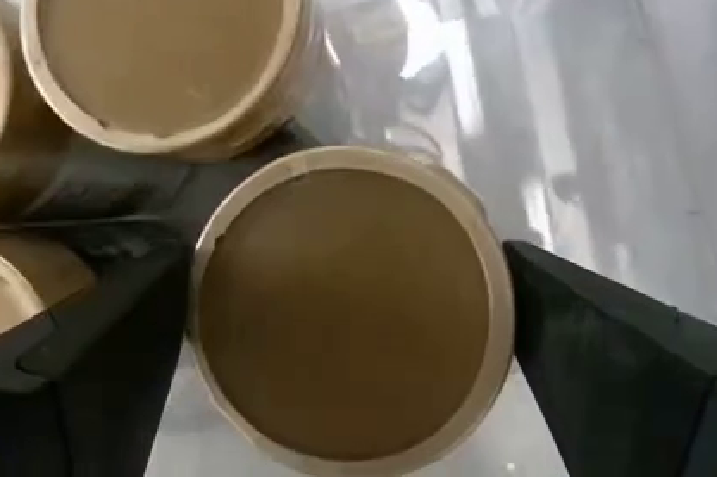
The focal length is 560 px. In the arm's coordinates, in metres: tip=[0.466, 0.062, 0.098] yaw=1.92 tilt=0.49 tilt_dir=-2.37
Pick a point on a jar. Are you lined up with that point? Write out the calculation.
Jar: pixel (350, 309)
Going straight down, the gripper lands at: (349, 269)
Offset right in the picture ≈ 0.002 m
Offset up in the picture ≈ -0.005 m
Picture right, in the arm's axes = (cos(yaw), sin(yaw)) = (cos(1.92), sin(1.92)) = (-0.342, 0.940)
Picture up, in the arm's axes = (-sin(yaw), cos(yaw)) = (-0.940, -0.342)
Move = offset right × picture right + offset up × picture up = 0.002 × (-0.342, 0.940) + (-0.005) × (-0.940, -0.342) = (0.004, 0.004) m
Target = tip + move = (0.466, 0.062) + (0.004, 0.004) = (0.470, 0.066) m
Length of the move = √(0.004² + 0.004²) = 0.006 m
Lined up (within 0.02 m)? 0.006 < 0.02, so yes
